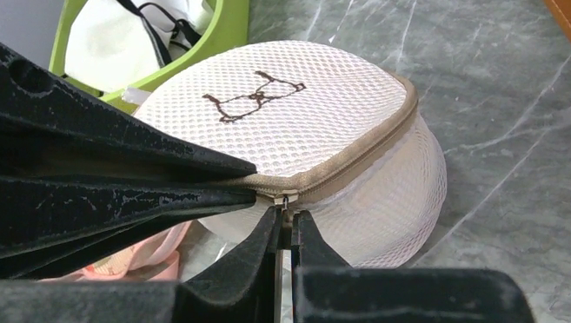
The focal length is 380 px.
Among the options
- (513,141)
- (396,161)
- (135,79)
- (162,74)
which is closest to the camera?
(396,161)

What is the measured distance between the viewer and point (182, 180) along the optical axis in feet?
0.436

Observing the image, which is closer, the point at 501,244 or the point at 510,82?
the point at 501,244

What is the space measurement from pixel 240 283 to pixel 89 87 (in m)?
0.498

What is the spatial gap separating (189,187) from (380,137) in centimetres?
8.1

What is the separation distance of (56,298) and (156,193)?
3.09 inches

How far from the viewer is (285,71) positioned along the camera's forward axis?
0.201m

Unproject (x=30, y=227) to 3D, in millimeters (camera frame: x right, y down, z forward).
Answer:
(-55, 14, 84)

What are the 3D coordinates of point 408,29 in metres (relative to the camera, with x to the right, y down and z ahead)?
(0.119, -0.127, 0.359)

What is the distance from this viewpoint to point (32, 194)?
0.086 metres

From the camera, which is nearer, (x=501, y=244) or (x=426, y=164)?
(x=426, y=164)

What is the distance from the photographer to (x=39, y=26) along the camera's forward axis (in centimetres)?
65.2

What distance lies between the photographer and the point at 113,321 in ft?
0.108

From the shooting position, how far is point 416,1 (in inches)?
14.39

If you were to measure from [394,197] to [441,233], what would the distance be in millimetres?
114

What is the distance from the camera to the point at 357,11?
39.6 centimetres

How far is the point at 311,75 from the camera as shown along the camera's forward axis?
7.66 inches

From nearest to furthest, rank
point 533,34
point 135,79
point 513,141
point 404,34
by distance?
point 513,141 → point 533,34 → point 404,34 → point 135,79

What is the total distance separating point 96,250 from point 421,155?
6.17 inches

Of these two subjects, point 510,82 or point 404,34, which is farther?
point 404,34

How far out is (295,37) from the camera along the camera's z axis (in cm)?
42.6

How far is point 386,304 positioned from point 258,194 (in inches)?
4.37

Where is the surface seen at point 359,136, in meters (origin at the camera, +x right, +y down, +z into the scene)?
(0.031, -0.010, 0.154)
